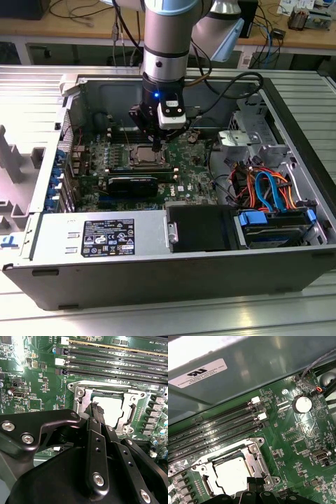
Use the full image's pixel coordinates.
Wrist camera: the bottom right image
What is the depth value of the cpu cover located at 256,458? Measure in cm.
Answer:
The depth is 18.3 cm.
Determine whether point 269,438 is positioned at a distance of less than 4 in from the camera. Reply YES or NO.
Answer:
NO
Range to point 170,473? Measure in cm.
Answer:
Its depth is about 18.6 cm.
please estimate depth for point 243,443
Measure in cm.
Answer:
The depth is 18.6 cm.
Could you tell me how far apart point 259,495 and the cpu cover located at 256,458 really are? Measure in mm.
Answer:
Around 73 mm.
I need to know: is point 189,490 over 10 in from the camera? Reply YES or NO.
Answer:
NO
